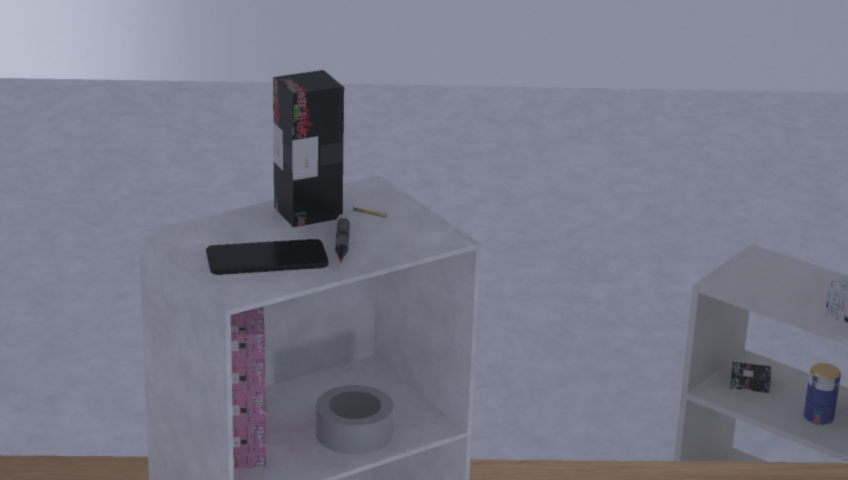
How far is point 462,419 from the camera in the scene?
262.6 cm

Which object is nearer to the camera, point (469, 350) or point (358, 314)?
point (469, 350)

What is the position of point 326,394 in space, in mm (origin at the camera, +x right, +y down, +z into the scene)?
(-141, 223, 2613)

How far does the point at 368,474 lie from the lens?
2.909m

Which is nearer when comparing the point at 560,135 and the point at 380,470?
the point at 380,470

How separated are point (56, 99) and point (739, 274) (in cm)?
366.8

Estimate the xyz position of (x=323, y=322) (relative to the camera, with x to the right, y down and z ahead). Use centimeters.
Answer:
(-15.2, 12.5, 273.3)

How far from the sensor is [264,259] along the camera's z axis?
7.909 ft

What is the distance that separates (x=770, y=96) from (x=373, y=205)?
4.810m

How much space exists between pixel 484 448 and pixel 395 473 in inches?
77.53

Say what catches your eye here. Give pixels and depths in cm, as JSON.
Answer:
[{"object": "box", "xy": [308, 147], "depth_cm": 247.6}, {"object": "marker", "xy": [342, 236], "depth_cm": 245.8}]

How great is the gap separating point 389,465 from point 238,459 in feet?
1.305

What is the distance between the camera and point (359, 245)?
247.5 cm

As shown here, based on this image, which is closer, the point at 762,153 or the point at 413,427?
the point at 413,427

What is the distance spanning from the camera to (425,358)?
8.791 ft

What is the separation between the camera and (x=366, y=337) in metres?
2.792

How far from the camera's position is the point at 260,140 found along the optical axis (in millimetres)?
6600

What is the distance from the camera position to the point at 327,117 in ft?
8.103
